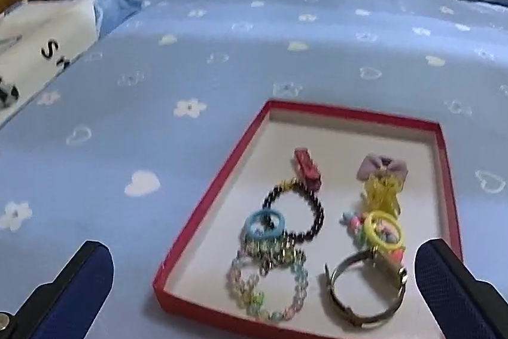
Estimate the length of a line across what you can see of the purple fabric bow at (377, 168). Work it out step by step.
True size: about 4.8 cm
Endpoints: (360, 166), (407, 172)
Apparent size = sqrt((407 - 360)^2 + (172 - 166)^2) = 47 px
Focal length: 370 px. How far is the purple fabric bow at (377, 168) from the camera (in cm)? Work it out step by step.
Depth = focal length * true size / apparent size = 370 * 4.8 / 47 = 37.8 cm
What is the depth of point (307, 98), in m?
0.50
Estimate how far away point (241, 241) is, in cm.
30.0
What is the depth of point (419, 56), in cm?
60.8
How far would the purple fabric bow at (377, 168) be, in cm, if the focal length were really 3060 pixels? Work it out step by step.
Depth = focal length * true size / apparent size = 3060 * 4.8 / 47 = 312.5 cm
